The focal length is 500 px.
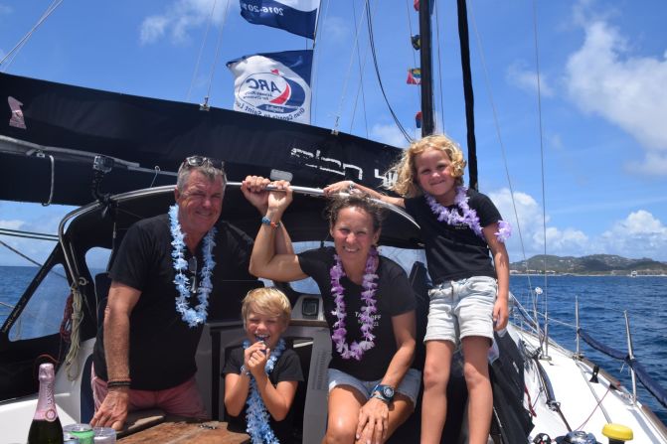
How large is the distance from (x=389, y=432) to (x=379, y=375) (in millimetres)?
308

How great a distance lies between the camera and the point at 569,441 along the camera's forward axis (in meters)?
2.47

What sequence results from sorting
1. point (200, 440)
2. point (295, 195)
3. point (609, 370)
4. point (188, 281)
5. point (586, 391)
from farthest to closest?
point (609, 370) → point (586, 391) → point (295, 195) → point (188, 281) → point (200, 440)

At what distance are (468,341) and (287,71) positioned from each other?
378 cm

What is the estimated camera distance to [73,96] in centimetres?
339

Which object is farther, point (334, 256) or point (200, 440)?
point (334, 256)

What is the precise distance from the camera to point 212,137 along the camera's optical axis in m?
3.82

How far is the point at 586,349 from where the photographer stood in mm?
15086

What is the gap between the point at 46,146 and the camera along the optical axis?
3338mm

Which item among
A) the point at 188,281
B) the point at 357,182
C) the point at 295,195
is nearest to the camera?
the point at 188,281

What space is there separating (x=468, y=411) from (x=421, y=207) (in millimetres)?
1222

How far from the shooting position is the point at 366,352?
110 inches

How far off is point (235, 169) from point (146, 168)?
2.13 ft

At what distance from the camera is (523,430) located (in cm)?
260

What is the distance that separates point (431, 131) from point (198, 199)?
3.54 m

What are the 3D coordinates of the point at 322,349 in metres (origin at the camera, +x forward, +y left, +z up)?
(3.59, 0.08, -0.91)

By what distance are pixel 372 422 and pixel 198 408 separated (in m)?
1.08

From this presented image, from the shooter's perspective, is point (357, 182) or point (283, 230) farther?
point (357, 182)

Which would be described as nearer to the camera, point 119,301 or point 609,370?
point 119,301

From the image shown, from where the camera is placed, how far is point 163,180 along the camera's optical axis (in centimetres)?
363

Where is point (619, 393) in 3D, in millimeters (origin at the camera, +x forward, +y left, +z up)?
(5113, -2913, -1750)

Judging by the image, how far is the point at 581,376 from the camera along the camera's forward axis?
5.66m

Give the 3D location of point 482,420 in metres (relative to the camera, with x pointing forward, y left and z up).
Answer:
(2.58, -0.77, -1.02)
